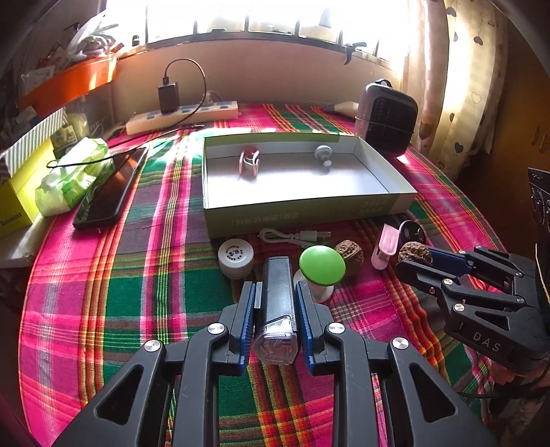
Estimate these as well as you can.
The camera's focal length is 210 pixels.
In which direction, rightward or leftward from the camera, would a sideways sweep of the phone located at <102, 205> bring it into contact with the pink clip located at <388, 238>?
rightward
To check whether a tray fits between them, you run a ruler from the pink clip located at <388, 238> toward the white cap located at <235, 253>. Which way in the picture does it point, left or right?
left
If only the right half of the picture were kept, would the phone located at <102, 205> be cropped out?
yes
